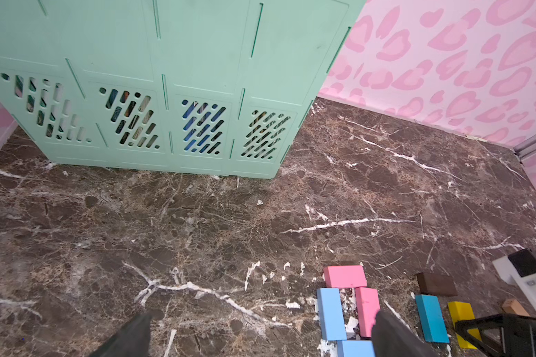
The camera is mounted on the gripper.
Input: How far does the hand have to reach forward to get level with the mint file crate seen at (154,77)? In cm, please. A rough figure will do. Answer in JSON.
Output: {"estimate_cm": 19}
